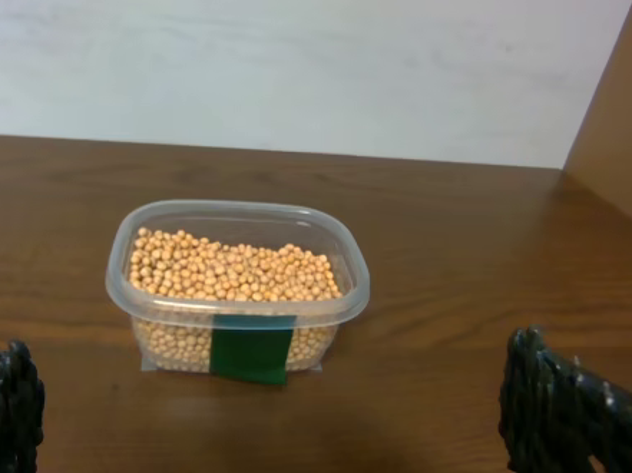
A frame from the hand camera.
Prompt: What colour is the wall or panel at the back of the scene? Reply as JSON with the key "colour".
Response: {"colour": "white"}

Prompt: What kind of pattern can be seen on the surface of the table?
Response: It has a streaky wood grain pattern.

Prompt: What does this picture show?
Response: An open clear plastic container of small round beans or seeds sits on a brown wooden surface, with dark gripper fingers at the edges of the view.

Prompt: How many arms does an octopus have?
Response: Eight arms

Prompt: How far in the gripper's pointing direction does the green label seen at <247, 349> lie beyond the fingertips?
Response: The green label seen at <247, 349> is 148 mm ahead.

